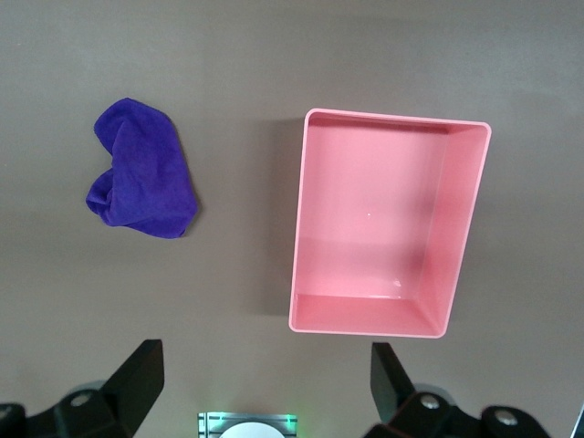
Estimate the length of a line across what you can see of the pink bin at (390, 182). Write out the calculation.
True size ~ 25.3 cm
Edge pixels: (297, 219), (467, 233)
Apparent size = sqrt((467 - 297)**2 + (233 - 219)**2) = 171 px
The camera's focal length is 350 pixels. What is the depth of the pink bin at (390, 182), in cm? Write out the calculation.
Depth = focal length * true size / apparent size = 350 * 25.3 / 171 = 51.8 cm
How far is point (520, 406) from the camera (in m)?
0.70
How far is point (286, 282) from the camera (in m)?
0.61
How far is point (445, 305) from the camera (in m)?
0.53
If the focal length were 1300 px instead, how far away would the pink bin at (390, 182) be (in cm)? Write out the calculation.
Depth = focal length * true size / apparent size = 1300 * 25.3 / 171 = 192.3 cm
